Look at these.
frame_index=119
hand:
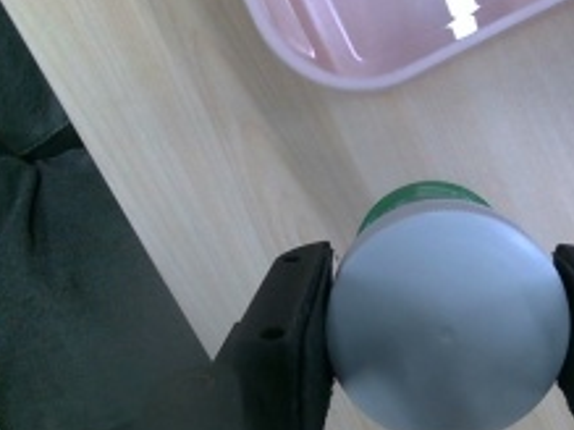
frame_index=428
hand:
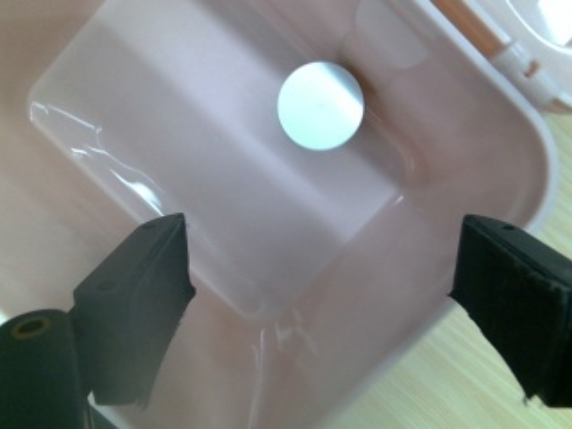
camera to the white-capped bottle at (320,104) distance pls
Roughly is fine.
Depth: 0.18 m.

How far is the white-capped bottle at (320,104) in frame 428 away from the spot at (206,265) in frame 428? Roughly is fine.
Around 0.13 m, point to point.

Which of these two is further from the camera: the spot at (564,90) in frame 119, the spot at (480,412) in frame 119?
The spot at (564,90) in frame 119 lies farther out.

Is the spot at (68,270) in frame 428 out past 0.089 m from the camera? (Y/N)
Y

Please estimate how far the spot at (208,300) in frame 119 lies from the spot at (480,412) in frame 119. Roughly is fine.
That's roughly 0.21 m.

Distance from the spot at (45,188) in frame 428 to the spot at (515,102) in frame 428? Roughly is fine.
I'd say 0.21 m.

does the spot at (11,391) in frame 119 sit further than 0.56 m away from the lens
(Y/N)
N

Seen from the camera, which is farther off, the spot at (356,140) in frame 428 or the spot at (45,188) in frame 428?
The spot at (356,140) in frame 428, it's more distant.

